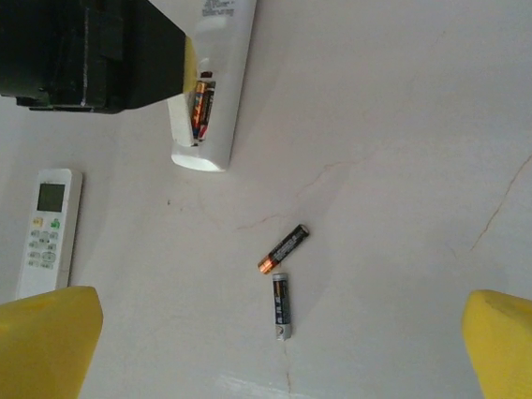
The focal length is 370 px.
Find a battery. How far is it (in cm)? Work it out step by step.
Position in the image: (300, 234)
Edge pixels: (260, 270), (306, 228)
Size in the image = √((306 - 260)² + (270 - 228)²) = 62 px
Physical size ≈ 4.4 cm
Distance = focal length · physical size / size in the image = 370 · 4.4 / 62 = 26.3 cm
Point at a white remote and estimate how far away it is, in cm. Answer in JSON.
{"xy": [56, 197], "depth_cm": 34.6}
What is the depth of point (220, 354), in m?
0.267
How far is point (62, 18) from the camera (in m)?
0.171
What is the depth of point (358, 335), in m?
0.230
